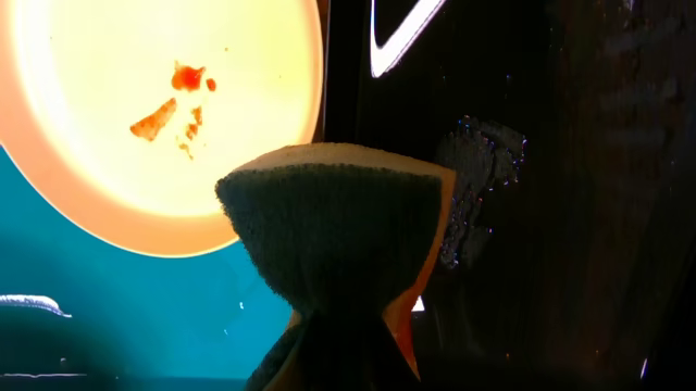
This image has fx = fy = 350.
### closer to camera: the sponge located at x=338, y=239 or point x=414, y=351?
the sponge located at x=338, y=239

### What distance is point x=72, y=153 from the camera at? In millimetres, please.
200 mm

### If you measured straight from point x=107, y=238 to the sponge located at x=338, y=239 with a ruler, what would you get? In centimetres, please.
16.9 cm

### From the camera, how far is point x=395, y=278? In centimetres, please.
8.0 cm

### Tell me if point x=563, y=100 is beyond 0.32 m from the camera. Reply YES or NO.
NO

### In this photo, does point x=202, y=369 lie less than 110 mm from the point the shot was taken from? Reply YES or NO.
NO

